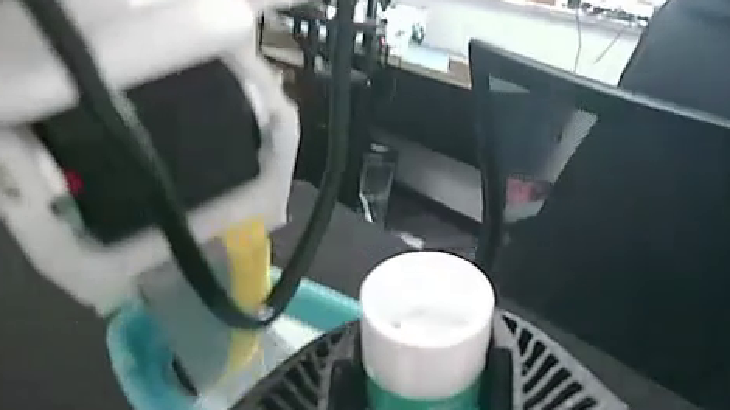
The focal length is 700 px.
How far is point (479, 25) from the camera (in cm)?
239.2
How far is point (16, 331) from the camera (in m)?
0.368
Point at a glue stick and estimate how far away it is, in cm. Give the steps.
Position in the image: (424, 409)
Edge pixels: (368, 401), (477, 401)
Span in pixels = 477 - 368 = 109 px
Real span ≈ 1.9 cm
Distance from the camera = focal length · real span / span in pixels = 700 · 1.9 / 109 = 12.2 cm
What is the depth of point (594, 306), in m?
0.763
